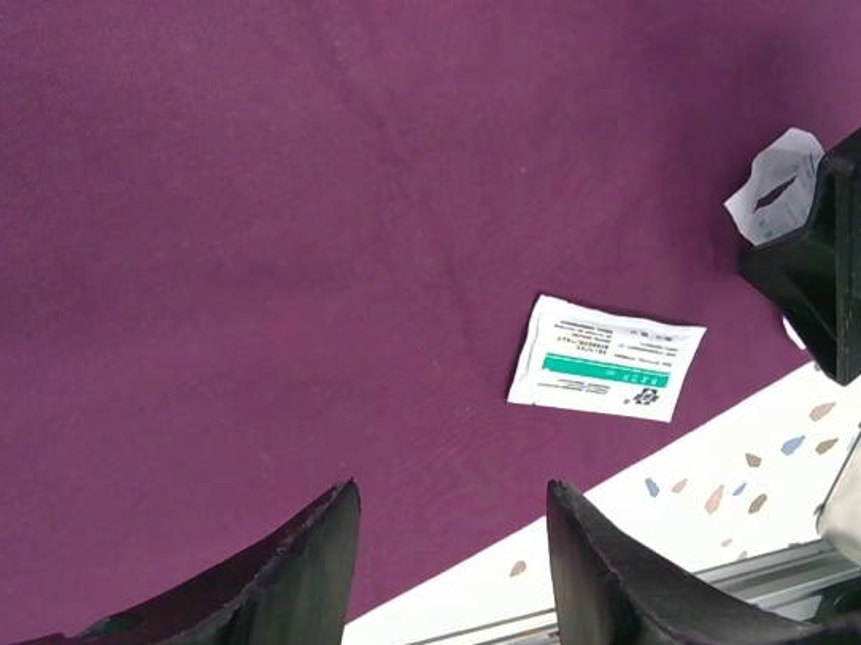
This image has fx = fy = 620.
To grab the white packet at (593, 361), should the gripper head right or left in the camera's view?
right
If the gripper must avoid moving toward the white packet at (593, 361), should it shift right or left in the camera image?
left
